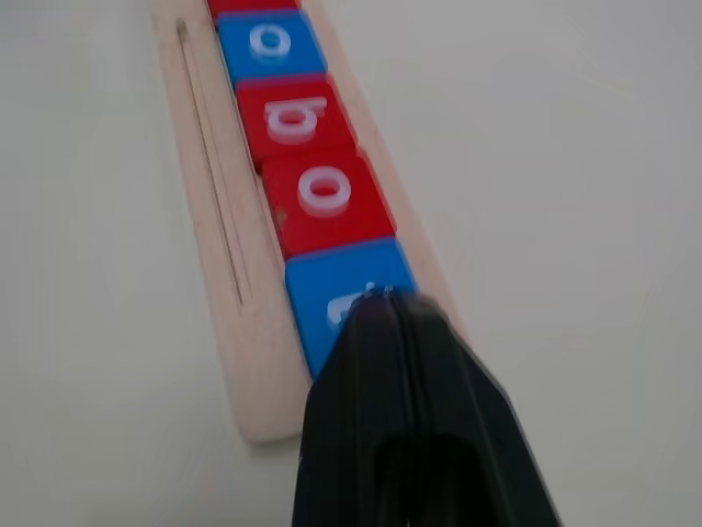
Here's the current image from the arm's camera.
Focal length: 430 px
How much distance separates the camera from point <230, 215>? Tell me briefly. Answer: About 5.1 inches from the camera.
Point <166, 131> vs point <403, 372>, which is nearer the lens? Tell me briefly. Answer: Point <403, 372> is in front.
How far into the scene is point <397, 212>, counting from the camera? Tell me briefly. Answer: Roughly 5.8 inches from the viewpoint.
I want to know how far point <271, 51> is from the camera. Tell me briefly. Answer: 5.9 inches from the camera.
Estimate depth: point <261, 414>. Tell me briefly. Answer: Maybe 4.2 inches.
distance camera point <272, 300>
Tell me briefly. Answer: Roughly 4.5 inches.
Give me the direct distance from point <403, 372> to point <261, 414>. Tell me briefly. Answer: It comes to 2.2 inches.
